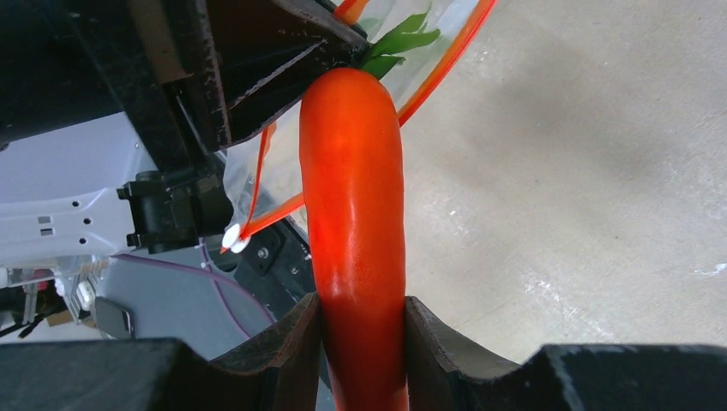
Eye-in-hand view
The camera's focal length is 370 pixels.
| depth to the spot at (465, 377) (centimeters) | 6.1 |
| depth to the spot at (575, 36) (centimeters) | 26.7 |
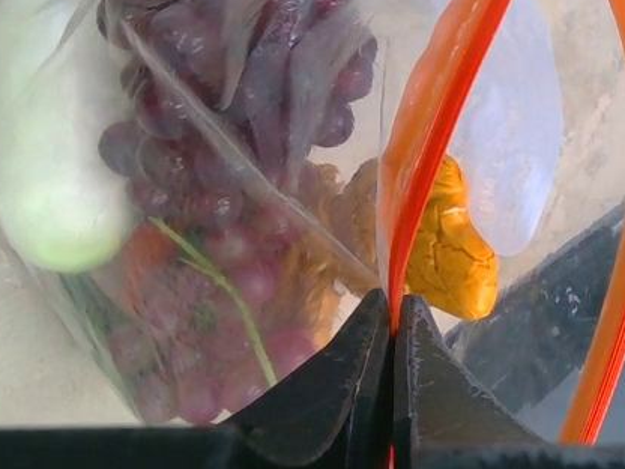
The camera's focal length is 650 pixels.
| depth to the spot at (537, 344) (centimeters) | 57.3 |
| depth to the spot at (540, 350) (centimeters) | 58.0 |
